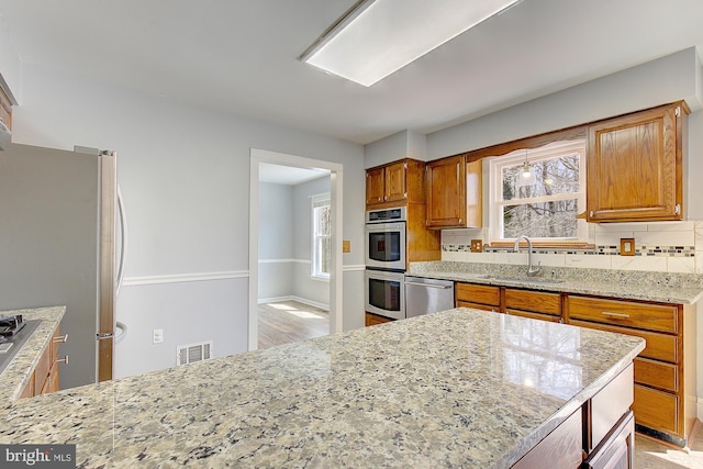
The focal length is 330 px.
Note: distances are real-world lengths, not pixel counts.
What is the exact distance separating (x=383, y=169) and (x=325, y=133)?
772 mm

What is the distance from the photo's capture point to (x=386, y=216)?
12.4 feet

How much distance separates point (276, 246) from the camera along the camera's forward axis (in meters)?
6.97

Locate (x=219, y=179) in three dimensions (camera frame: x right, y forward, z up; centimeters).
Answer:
(-121, 304, 50)

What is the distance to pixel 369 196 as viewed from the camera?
4.01 meters

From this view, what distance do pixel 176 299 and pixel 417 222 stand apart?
247cm

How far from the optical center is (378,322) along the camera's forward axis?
3807mm

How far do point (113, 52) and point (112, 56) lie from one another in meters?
0.07

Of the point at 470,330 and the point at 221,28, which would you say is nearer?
the point at 470,330

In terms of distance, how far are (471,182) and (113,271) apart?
311 centimetres

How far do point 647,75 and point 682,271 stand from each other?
1352 mm

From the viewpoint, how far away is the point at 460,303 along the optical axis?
9.88ft

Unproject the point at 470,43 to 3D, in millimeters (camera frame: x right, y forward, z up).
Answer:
(704, 1971, 1129)

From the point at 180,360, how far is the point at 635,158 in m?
3.76

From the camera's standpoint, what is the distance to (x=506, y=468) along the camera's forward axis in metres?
0.52

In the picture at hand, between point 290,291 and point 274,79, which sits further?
point 290,291

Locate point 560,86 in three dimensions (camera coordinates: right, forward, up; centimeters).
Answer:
(160, 255, 113)

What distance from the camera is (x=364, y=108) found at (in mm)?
2975

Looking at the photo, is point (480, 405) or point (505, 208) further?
point (505, 208)

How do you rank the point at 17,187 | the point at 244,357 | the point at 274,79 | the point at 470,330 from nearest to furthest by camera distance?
1. the point at 244,357
2. the point at 470,330
3. the point at 17,187
4. the point at 274,79

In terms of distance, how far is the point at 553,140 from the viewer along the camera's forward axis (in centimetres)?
276

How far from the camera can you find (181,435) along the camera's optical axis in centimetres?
54

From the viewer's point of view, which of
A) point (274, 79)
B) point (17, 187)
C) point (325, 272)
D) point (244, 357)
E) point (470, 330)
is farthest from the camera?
point (325, 272)
